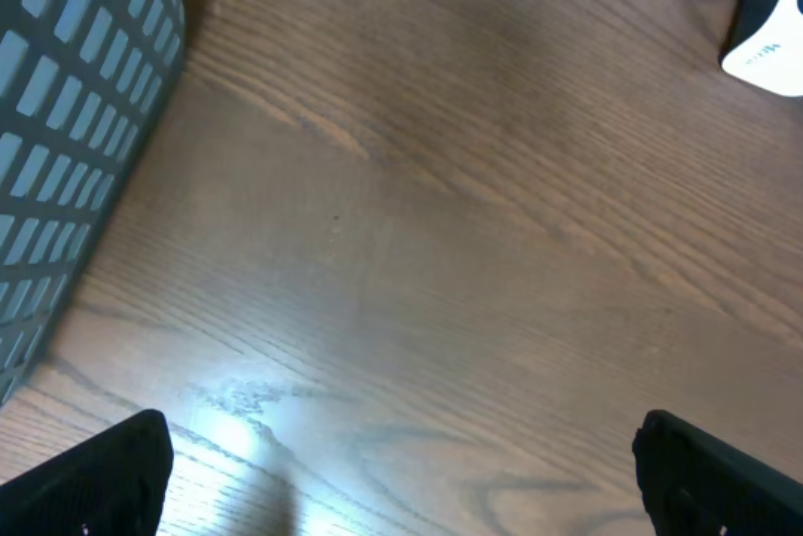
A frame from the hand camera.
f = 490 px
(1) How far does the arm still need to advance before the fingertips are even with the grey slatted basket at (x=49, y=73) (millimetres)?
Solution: Still 159 millimetres.
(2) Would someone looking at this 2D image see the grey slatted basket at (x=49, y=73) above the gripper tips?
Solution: Yes.
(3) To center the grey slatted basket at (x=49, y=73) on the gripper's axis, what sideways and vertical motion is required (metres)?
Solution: Move the gripper 0.156 metres to the left and 0.057 metres up.
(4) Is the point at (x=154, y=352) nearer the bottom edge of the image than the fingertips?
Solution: No.
